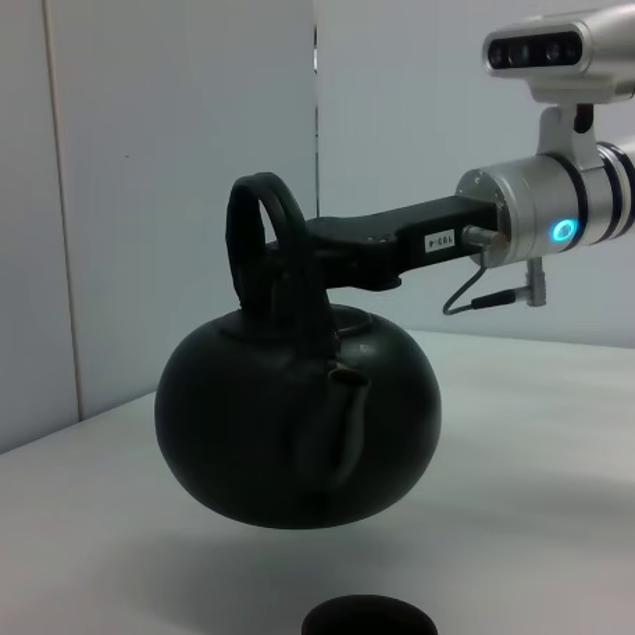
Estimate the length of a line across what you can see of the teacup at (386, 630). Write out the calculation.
Real span ≈ 5.2 cm
Edge pixels: (302, 630), (436, 630)
Span in the image = 436 - 302 = 134 px
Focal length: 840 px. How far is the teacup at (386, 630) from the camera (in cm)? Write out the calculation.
Depth = focal length × real span / span in the image = 840 × 5.2 / 134 = 32.6 cm
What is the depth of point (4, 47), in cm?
58.9
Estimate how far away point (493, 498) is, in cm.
50.7
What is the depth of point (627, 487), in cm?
51.6
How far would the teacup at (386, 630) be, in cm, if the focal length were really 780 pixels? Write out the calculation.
Depth = focal length × real span / span in the image = 780 × 5.2 / 134 = 30.3 cm
